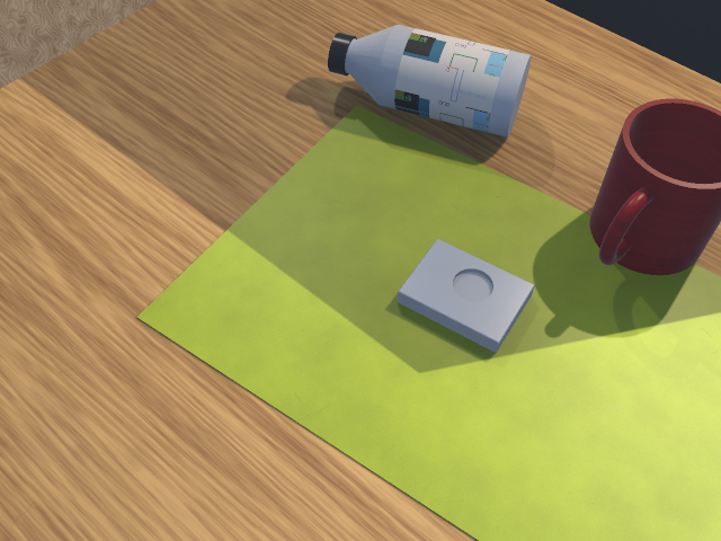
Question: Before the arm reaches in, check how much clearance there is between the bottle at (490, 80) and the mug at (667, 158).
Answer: 0.077 m.

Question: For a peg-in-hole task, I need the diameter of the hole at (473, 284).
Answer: 0.026 m.

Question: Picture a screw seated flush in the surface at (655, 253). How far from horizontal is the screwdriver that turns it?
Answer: 1°.

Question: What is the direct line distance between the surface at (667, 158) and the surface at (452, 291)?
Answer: 0.178 m.

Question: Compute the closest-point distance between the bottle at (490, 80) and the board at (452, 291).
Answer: 0.105 m.

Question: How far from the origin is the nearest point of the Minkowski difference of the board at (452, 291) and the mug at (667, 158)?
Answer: 0.042 m.

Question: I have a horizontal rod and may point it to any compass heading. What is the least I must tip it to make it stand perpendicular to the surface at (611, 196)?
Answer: 0°.

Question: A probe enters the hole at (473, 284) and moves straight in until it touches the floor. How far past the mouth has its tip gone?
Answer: 0.003 m.

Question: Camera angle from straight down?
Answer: 37°.

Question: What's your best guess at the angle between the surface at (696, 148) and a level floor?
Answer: 90°.

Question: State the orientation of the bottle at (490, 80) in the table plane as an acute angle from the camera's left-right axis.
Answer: 20°.

